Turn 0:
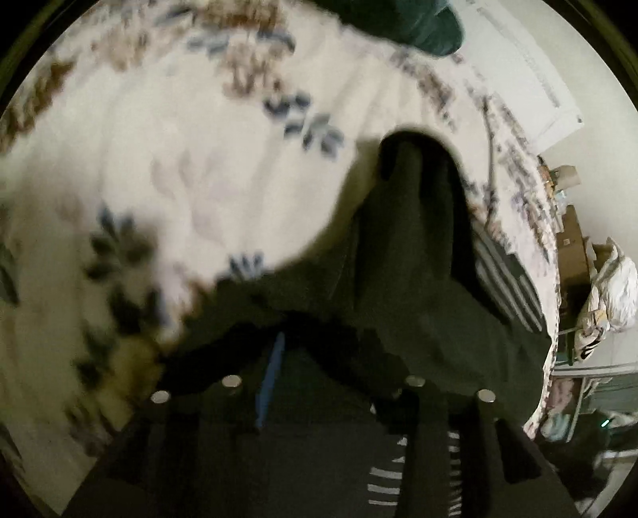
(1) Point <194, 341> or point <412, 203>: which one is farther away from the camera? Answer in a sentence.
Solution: Seen from the camera, of point <194, 341> and point <412, 203> the further one is point <412, 203>.
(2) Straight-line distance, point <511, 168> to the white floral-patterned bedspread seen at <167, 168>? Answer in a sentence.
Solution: The actual distance between point <511, 168> and the white floral-patterned bedspread seen at <167, 168> is close to 676 mm.
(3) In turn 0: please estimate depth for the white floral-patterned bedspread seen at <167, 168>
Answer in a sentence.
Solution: The picture puts the white floral-patterned bedspread seen at <167, 168> at a depth of 126 mm.
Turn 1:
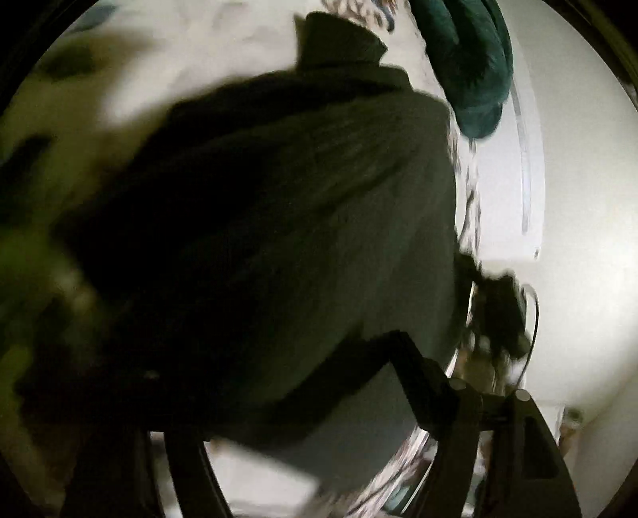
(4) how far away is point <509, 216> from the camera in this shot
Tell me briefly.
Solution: The range from the camera to point <509, 216> is 1110 mm.
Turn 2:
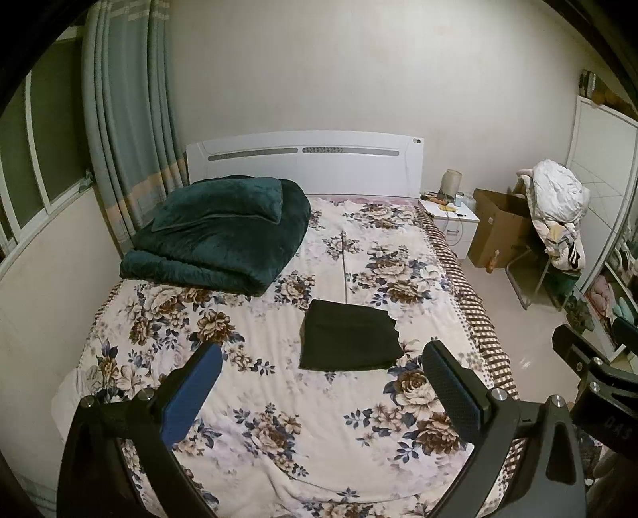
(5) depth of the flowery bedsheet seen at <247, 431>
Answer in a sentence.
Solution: In this image, the depth of the flowery bedsheet seen at <247, 431> is roughly 532 mm.
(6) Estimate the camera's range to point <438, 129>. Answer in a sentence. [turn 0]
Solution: As far as I can tell, point <438, 129> is 280 mm from the camera.
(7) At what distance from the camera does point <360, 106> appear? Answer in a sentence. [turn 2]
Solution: Relative to the camera, point <360, 106> sits at a depth of 1357 mm.
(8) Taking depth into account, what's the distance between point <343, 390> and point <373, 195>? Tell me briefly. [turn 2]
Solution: As the crow flies, point <343, 390> to point <373, 195> is 1408 mm.
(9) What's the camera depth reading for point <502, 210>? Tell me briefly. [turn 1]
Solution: The distance between the lens and point <502, 210> is 1116 mm.
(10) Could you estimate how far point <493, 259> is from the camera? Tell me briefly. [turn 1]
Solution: Point <493, 259> sits 1319 mm from the camera.
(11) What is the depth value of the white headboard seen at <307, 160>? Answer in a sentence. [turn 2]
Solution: The distance from the camera to the white headboard seen at <307, 160> is 1565 mm.
